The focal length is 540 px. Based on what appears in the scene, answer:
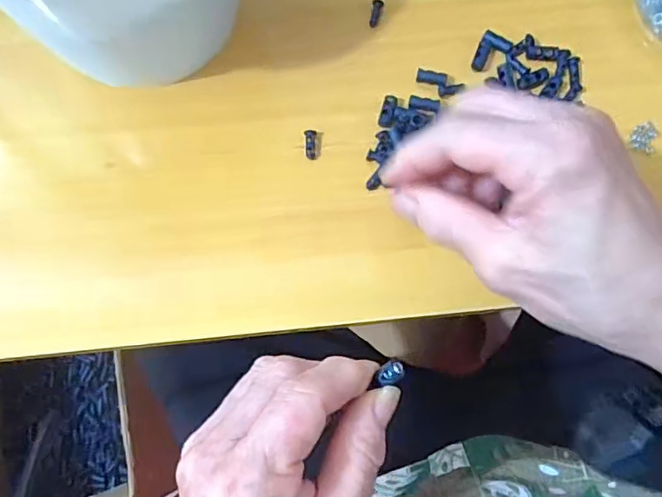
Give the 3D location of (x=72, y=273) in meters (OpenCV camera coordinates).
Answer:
(-0.178, 0.017, 0.368)

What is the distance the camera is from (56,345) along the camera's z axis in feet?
1.147

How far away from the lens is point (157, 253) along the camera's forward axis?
417mm

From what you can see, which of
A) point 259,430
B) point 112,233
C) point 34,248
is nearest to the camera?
point 259,430

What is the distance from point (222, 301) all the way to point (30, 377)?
0.407 m

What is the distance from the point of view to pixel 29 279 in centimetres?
34.5

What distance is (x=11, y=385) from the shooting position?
2.209 ft

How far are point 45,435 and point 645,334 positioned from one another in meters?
0.724

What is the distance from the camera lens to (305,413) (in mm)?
183

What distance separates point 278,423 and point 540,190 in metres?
0.121

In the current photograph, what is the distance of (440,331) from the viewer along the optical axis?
0.436 metres

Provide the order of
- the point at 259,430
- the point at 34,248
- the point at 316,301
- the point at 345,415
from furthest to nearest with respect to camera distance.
the point at 316,301 > the point at 34,248 > the point at 345,415 > the point at 259,430

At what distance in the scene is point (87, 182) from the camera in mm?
382

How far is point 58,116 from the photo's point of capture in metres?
0.368

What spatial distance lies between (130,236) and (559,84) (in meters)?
0.312

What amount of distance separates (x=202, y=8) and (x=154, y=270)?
19.7cm

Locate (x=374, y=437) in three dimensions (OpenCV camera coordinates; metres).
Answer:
(0.017, 0.072, 0.205)

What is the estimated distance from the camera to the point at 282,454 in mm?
176

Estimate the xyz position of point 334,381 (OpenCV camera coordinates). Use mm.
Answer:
(1, 48, 196)

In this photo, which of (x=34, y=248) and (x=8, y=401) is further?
(x=8, y=401)

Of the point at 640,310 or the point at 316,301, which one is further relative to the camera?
the point at 316,301

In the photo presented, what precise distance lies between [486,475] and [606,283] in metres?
0.147

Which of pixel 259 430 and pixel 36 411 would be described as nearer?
pixel 259 430
